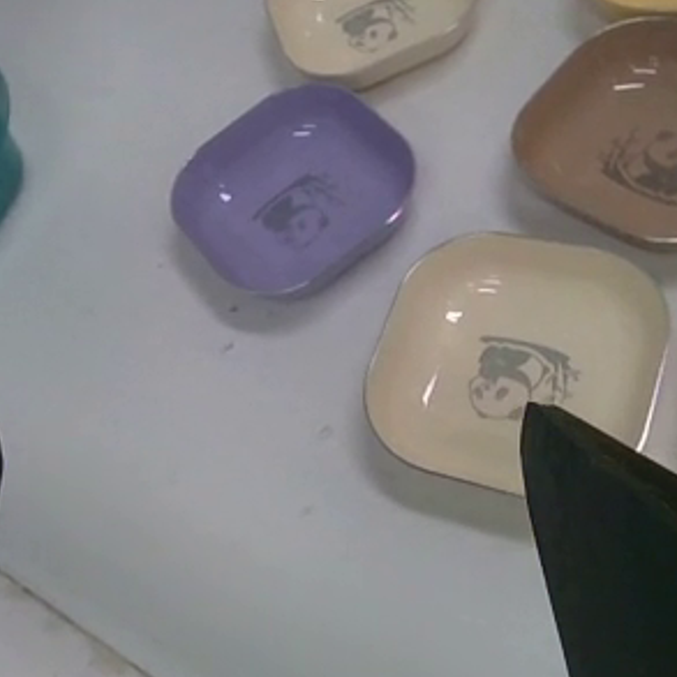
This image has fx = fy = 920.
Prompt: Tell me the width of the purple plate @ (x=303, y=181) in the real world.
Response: 140mm

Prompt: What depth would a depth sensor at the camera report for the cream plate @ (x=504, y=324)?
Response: 510mm

